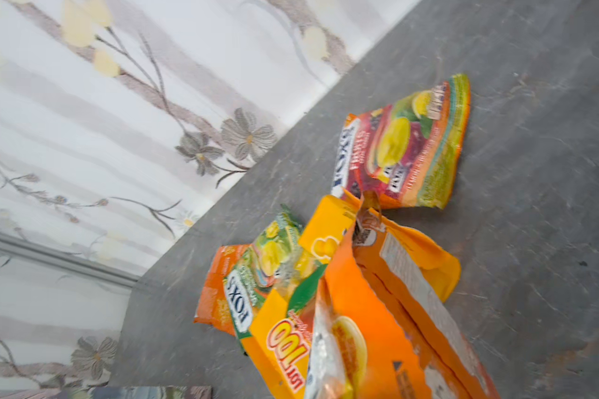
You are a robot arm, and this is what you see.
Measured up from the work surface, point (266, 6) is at 13.1 centimeters.
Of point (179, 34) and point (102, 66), point (102, 66) is higher.
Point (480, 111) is 0.0 centimeters above the work surface.
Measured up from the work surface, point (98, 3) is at 30.1 centimeters.
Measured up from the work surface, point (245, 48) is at 12.0 centimeters.
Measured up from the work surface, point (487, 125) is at 0.0 centimeters.
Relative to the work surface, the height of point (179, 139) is 11.8 centimeters.
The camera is 25.3 centimeters above the work surface.
